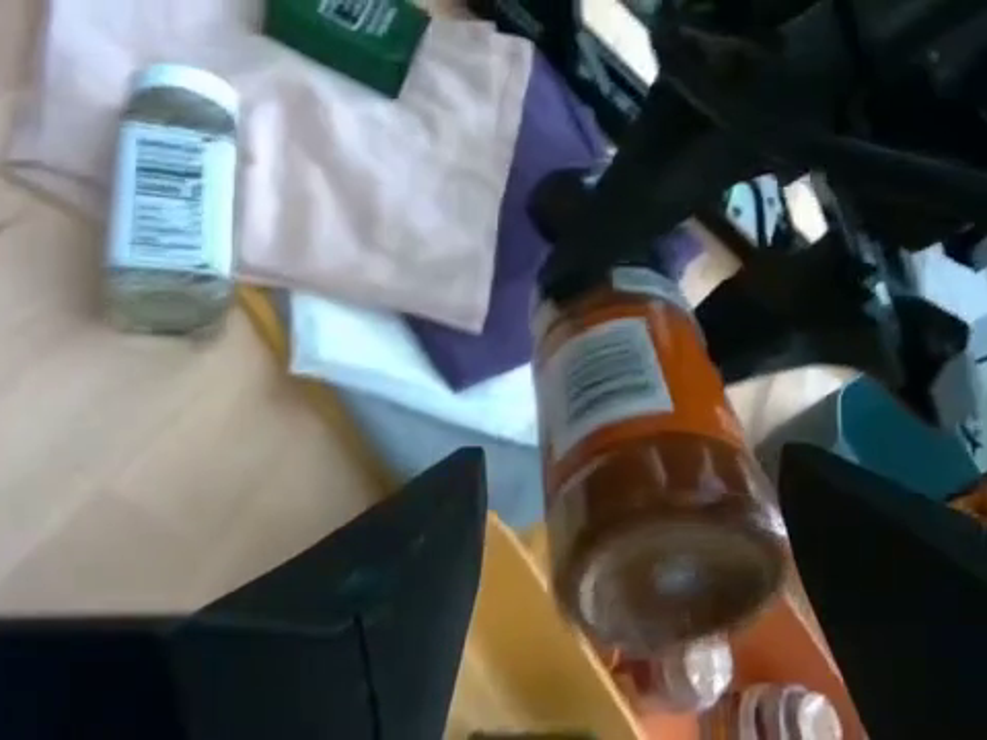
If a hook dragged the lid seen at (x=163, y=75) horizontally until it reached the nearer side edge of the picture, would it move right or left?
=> left
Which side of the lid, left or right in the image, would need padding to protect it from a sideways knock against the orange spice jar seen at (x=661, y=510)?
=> right
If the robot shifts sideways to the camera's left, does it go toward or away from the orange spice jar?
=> away from
